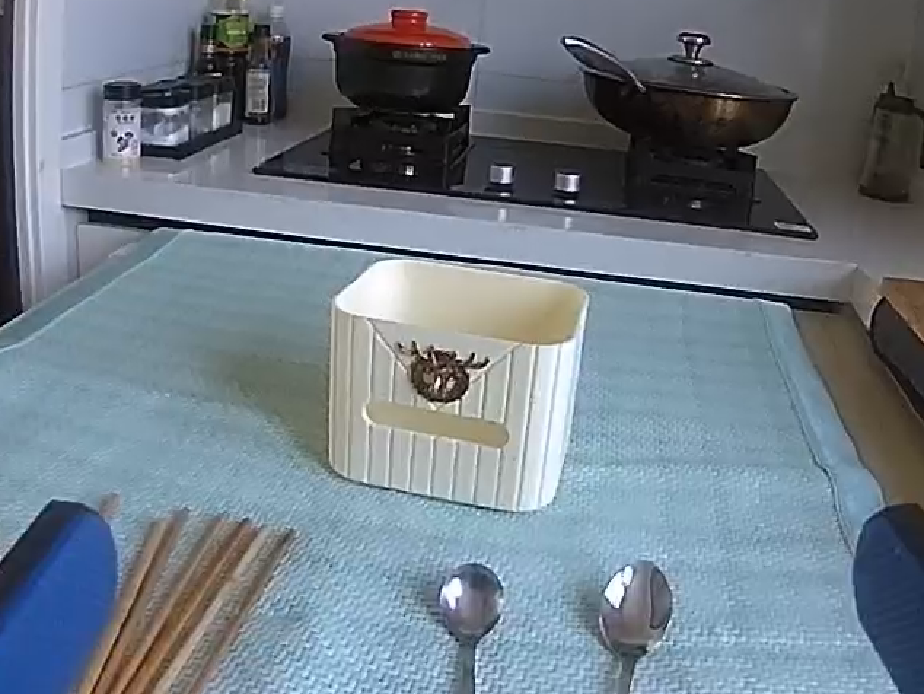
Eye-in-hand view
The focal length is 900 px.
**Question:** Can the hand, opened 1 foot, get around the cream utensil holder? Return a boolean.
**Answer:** true

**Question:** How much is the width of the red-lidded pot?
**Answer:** 0.7 feet

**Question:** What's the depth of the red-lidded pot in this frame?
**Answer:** 4.1 feet

